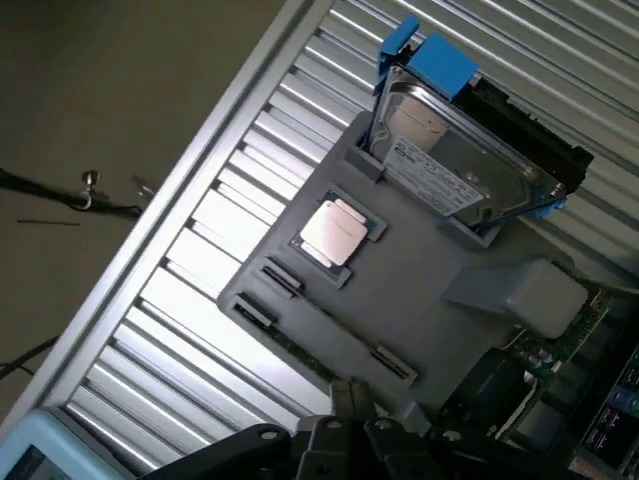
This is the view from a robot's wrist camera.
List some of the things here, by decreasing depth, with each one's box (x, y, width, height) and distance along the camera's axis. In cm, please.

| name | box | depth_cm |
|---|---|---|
| silver CPU processor | [301, 199, 66, 69] | 30.8 |
| light blue device | [0, 409, 136, 71] | 29.0 |
| green circuit board | [498, 289, 113, 151] | 24.4 |
| silver hard drive | [367, 65, 194, 162] | 21.5 |

